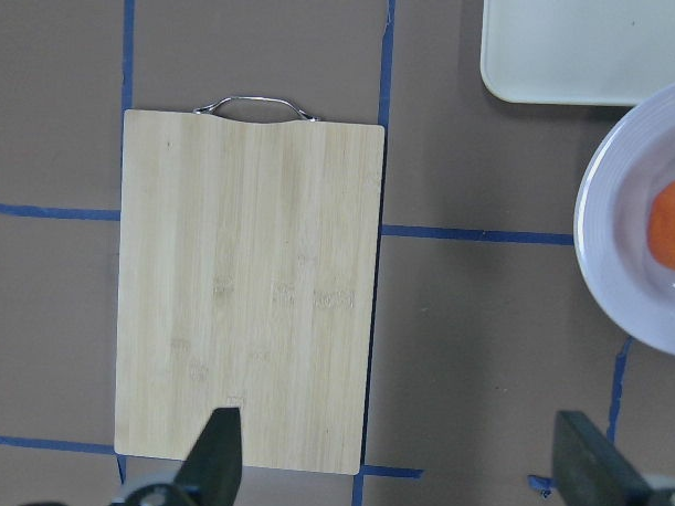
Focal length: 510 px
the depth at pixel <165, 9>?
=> 0.473 metres
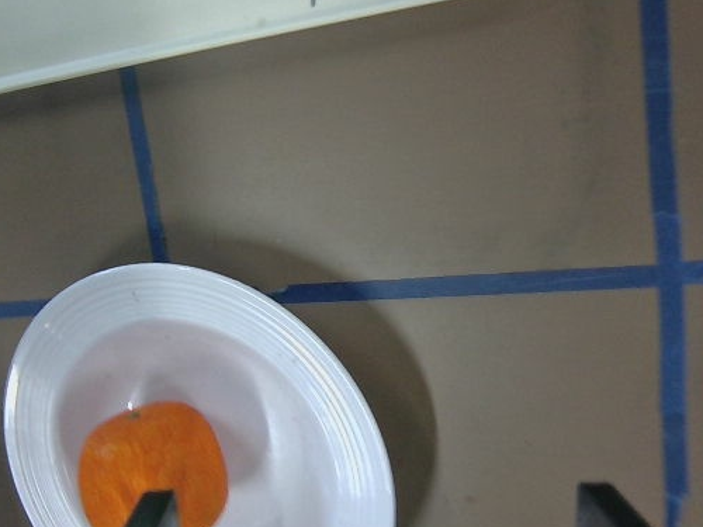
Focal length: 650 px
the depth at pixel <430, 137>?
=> 0.292 metres
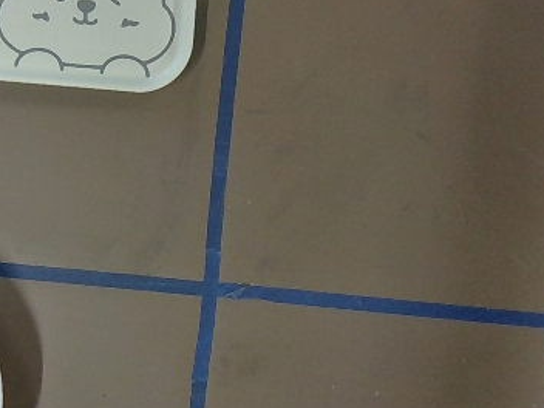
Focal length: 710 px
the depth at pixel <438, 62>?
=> 0.477 metres
